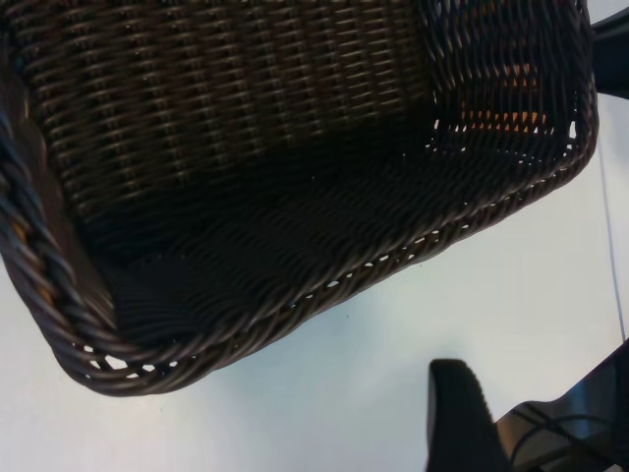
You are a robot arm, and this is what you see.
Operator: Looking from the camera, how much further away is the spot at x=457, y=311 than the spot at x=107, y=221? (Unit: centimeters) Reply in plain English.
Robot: 12.4 cm behind.
